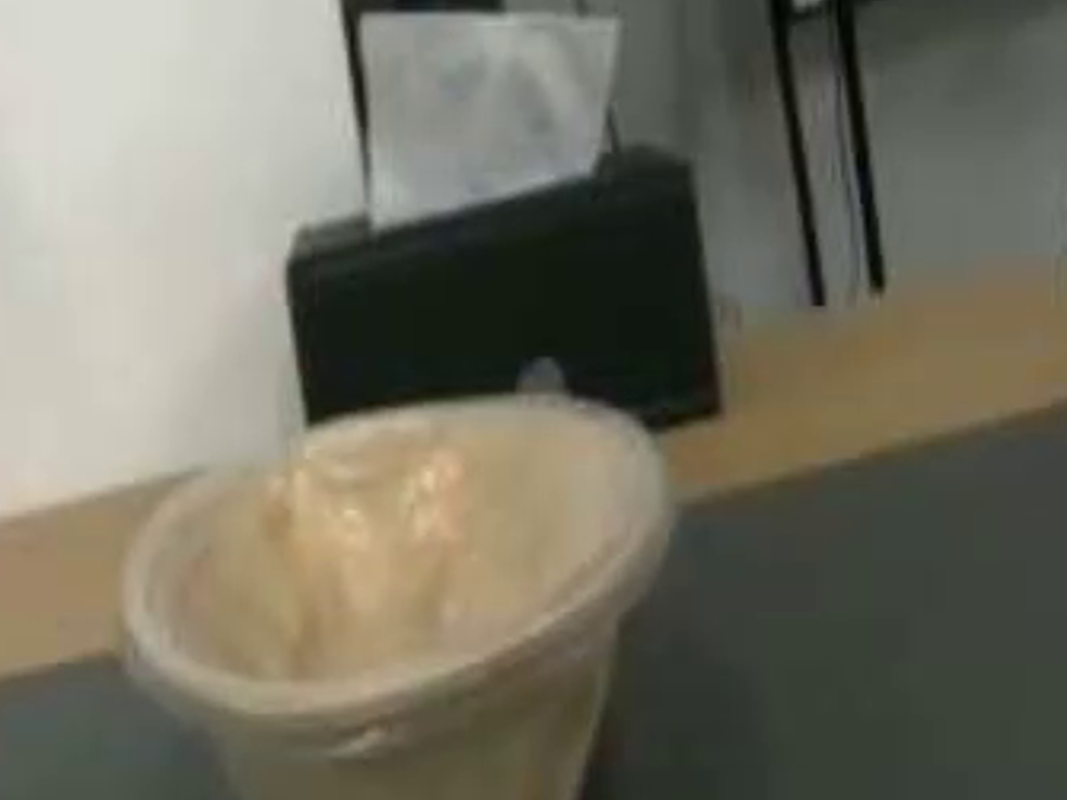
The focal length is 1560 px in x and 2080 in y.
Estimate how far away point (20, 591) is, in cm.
79.8
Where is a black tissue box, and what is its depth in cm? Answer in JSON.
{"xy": [571, 285], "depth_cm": 72.8}
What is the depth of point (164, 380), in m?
0.957
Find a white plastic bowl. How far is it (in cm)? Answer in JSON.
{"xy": [336, 619], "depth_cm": 48.8}
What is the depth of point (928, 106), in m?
3.038
